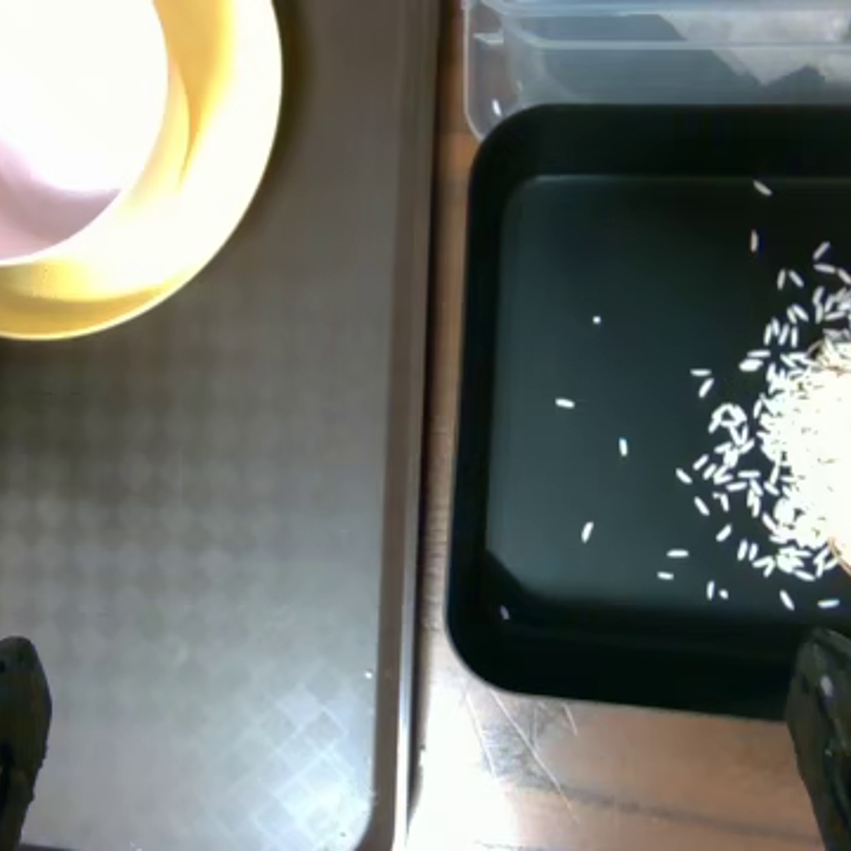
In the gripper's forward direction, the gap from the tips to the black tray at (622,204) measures 21.2 cm.
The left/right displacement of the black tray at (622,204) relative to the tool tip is 7.8 cm to the right.
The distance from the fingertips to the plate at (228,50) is 26.7 cm.
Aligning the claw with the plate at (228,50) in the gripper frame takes 6.7 cm to the left and 7.9 cm up.
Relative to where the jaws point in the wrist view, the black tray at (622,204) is 2.8 cm up.
